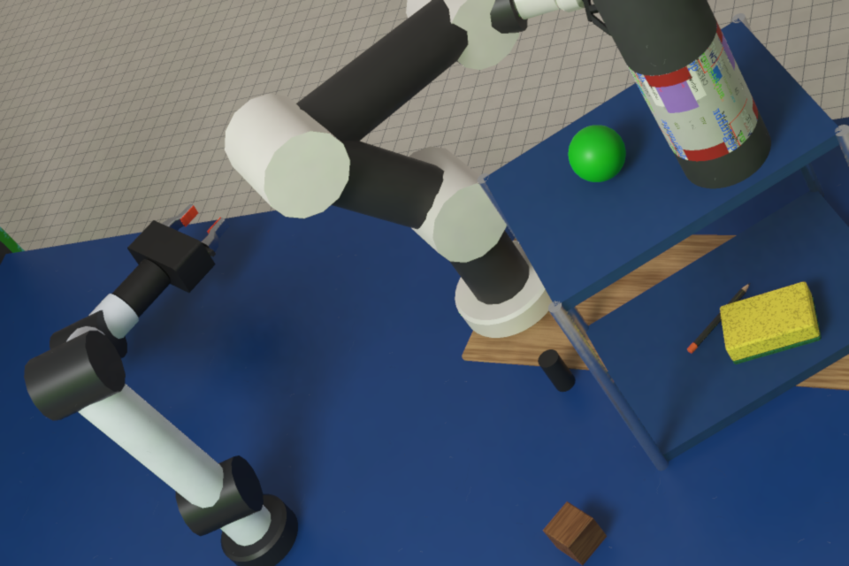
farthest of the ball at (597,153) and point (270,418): point (270,418)
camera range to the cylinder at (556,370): 1.74 metres
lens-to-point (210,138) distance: 3.76 metres
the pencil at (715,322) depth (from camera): 1.70 metres
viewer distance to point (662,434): 1.64 metres
